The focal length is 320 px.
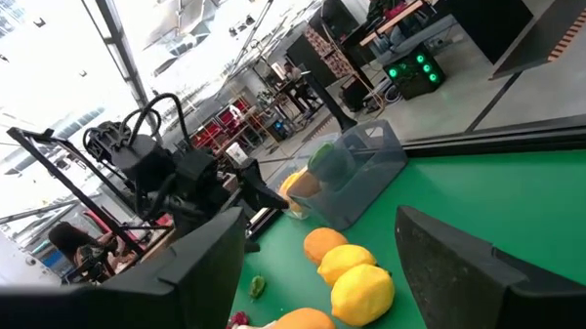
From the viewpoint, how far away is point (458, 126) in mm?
2308

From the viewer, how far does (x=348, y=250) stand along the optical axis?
0.38m

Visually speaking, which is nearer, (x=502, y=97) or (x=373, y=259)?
(x=373, y=259)

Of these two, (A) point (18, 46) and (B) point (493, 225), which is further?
(A) point (18, 46)

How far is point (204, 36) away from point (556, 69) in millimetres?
4181

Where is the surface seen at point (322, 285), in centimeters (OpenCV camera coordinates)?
(4.1, 16.7, 43.8)

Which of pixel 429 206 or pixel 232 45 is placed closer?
pixel 429 206

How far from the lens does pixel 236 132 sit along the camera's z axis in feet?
15.89

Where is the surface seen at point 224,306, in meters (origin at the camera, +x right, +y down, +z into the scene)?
(-0.018, 0.038, 0.084)

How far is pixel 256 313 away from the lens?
495 millimetres

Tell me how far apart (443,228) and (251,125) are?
4.90m

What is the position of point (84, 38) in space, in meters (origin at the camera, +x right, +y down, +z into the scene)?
(-2.216, -1.339, 3.342)

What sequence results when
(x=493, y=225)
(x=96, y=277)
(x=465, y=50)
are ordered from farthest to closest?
1. (x=465, y=50)
2. (x=96, y=277)
3. (x=493, y=225)

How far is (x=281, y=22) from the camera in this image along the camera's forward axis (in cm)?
487.3

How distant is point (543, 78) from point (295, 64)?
3.20 metres

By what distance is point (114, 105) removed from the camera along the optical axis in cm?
462.3

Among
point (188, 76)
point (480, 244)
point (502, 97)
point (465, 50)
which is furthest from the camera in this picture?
point (188, 76)

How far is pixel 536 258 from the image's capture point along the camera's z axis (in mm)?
263

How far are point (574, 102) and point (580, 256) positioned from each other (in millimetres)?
1947

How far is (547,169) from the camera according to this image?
0.33 metres

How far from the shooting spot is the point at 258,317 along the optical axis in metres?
0.48

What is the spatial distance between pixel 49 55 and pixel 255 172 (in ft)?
12.54

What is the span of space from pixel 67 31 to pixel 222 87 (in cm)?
204.1
